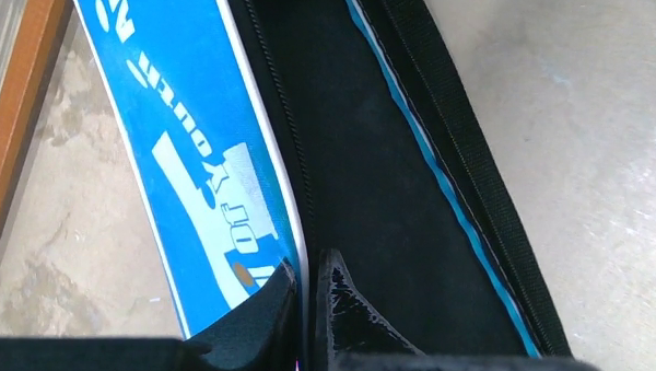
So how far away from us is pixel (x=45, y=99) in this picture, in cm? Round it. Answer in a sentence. Measured from the camera, pixel (x=45, y=99) is 33 cm away.
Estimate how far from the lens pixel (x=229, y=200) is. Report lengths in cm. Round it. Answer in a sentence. The distance from the camera to pixel (x=229, y=200) is 16 cm.
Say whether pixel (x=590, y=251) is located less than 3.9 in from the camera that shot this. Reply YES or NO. NO
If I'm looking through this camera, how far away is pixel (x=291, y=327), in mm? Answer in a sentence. Pixel (x=291, y=327) is at a depth of 88 mm.
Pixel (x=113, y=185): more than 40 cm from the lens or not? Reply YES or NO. NO
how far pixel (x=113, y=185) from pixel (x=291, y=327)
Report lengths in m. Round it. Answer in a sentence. The straight-line distance between pixel (x=113, y=185) and pixel (x=291, y=327) is 0.28 m.
